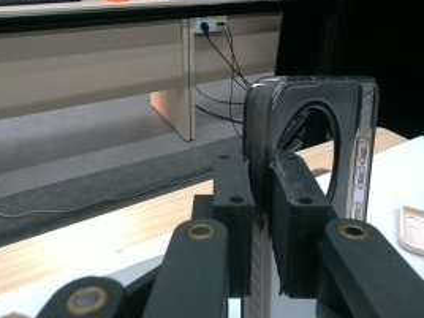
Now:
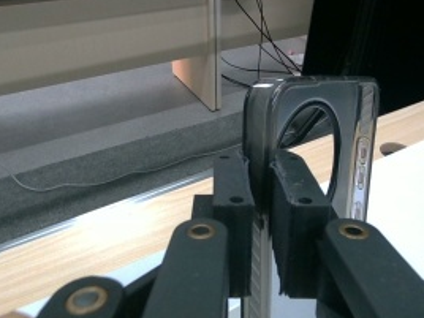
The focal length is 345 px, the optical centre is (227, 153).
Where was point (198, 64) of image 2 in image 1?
[174, 96]
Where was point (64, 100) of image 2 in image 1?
[42, 129]
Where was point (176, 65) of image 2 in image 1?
[154, 97]
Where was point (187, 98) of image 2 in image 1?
[163, 129]
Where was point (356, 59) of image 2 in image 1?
hidden
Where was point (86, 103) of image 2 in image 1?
[64, 132]
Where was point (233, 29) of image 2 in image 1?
[206, 64]
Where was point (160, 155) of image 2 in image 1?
[133, 183]
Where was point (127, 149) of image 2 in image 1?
[101, 177]
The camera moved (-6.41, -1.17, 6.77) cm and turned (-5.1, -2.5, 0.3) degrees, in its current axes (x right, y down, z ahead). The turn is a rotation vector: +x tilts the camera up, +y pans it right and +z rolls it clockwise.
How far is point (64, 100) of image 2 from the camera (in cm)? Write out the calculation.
Match in image 1: (42, 129)
Lens distortion: small
Without the rotation = (42, 129) rotated by (5.1, 2.5, -0.3) degrees = (59, 100)
Parallax in x = 59 - 64 = -5 px, too small to triangulate
Depth ~ 200.8 cm
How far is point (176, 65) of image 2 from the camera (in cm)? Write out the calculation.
Match in image 1: (154, 97)
Lens distortion: small
Without the rotation = (154, 97) rotated by (5.1, 2.5, -0.3) degrees = (168, 66)
Parallax in x = 168 - 176 = -8 px, too small to triangulate
Depth ~ 214.0 cm
